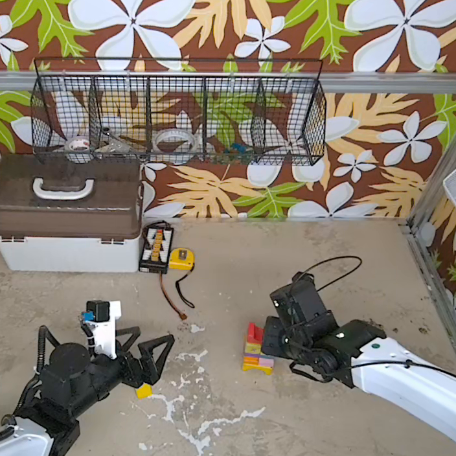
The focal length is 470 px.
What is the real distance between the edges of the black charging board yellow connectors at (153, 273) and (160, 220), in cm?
15.2
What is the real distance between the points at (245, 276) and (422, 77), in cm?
54.7
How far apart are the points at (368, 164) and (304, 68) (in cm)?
32.3
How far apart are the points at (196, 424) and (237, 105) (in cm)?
64.2
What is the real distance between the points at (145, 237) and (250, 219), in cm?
29.5
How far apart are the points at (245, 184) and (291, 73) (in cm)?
30.2
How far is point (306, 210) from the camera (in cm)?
124.7
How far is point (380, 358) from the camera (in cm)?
57.5
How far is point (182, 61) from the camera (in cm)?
93.3
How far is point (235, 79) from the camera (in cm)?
93.2
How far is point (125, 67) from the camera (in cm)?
94.4
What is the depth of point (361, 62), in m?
0.936
